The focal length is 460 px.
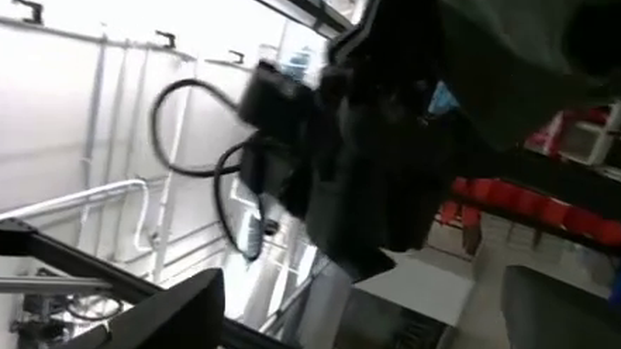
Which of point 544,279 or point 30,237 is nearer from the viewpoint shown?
point 544,279

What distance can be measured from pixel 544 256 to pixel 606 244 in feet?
1.020

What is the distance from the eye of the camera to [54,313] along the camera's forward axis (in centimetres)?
240.0

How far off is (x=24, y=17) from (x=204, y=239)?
230.6cm

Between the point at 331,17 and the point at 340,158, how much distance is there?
3.133 metres

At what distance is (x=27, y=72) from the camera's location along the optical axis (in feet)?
7.114

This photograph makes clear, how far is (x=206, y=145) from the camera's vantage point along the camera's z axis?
3669mm

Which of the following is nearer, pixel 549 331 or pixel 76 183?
pixel 549 331

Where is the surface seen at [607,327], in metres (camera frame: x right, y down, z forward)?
(0.048, 0.025, 0.070)

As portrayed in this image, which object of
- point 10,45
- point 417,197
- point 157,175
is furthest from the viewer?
point 157,175

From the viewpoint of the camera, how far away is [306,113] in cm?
30.2

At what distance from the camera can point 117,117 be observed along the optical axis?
9.066 ft

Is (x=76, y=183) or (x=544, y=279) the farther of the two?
(x=76, y=183)

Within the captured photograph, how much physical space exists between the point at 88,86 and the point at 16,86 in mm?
415

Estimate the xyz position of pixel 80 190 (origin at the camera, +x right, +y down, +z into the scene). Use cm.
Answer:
(-134.7, 9.8, 267.9)

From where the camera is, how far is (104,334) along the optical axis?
0.225 feet

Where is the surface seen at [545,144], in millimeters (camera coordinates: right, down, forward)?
(1041, -132, 1999)

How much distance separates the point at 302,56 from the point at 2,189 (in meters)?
2.672

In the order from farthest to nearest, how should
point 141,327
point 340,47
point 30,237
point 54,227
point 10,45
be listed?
1. point 54,227
2. point 10,45
3. point 30,237
4. point 340,47
5. point 141,327

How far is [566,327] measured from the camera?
0.079 m

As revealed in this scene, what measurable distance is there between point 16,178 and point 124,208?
0.848 meters

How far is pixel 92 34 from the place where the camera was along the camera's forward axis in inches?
95.17

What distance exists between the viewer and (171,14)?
9.555ft
